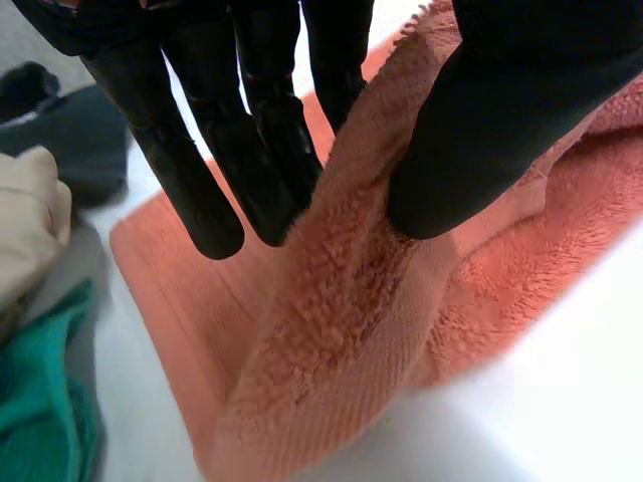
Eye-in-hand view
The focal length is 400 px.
Which one is more in the foreground, the surface at (146, 356) or the surface at (139, 236)?
=> the surface at (146, 356)
Find the distance between the surface at (42, 179) and the camera. A rough figure will do. Write numbers in words.
=> nineteen centimetres
How far from the surface at (146, 356) is the surface at (42, 179)? A rough figure will do. Write numbers in words.
=> ten centimetres
What's the camera depth reading for the surface at (482, 446)? A rough figure will do. Write numbers in words.
=> fifteen centimetres
What's the z-distance of the surface at (3, 300) from the camera? A rough figure will do. Write numbers in words.
=> seventeen centimetres
Need depth of the surface at (7, 278) from the camera. A rough figure will do. Write numbers in words.
=> seventeen centimetres
